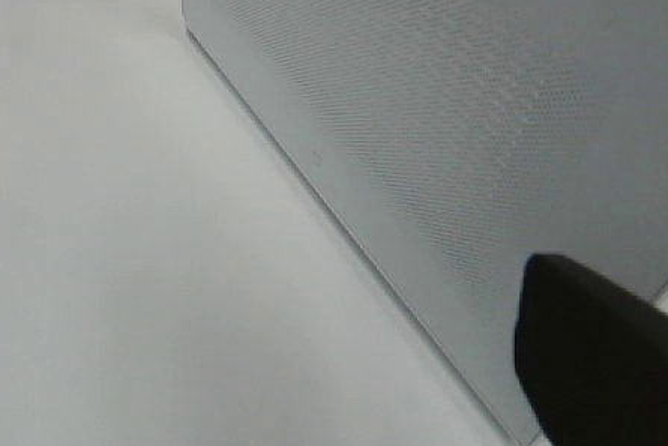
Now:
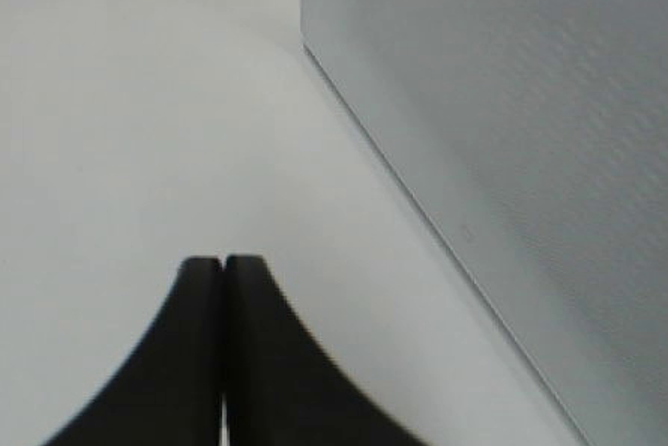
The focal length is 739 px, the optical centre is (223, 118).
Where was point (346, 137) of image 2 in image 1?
[222, 101]
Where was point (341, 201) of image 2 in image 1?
[218, 152]
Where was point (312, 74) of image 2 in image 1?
[193, 53]
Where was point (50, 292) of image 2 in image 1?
out of view
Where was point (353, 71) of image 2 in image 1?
[225, 39]
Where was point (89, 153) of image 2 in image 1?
out of view
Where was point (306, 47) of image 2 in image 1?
[188, 32]
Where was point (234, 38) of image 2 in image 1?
[124, 26]
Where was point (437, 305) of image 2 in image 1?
[299, 228]
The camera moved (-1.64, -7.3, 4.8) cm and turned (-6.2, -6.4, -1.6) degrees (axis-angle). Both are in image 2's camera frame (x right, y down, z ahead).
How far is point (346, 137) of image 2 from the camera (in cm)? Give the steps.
Same point in image 1: (222, 101)
Lens distortion: small
With the camera's turn undone = (222, 101) rotated by (6.2, 6.4, 1.6) degrees = (307, 21)
Shift in y = 21 - 137 = -116 px
Pixels from centre = 21 - 118 = -97 px
Depth = (focal length * move down - pixels from centre * move ahead) / shift = (739 * (-7.3) - (-97) * 4.8) / (-116) = (-5394.7 - (-465.6)) / (-116) = -4929.1 / (-116) = 42.5 cm
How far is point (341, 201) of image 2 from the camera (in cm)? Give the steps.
Same point in image 1: (218, 152)
Lens distortion: small
With the camera's turn undone = (218, 152) rotated by (6.2, 6.4, 1.6) degrees = (301, 73)
Shift in y = 73 - 201 = -128 px
Pixels from centre = 73 - 118 = -45 px
Depth = (focal length * move down - pixels from centre * move ahead) / shift = (739 * (-7.3) - (-45) * 4.8) / (-128) = (-5394.7 - (-216)) / (-128) = -5178.7 / (-128) = 40.5 cm
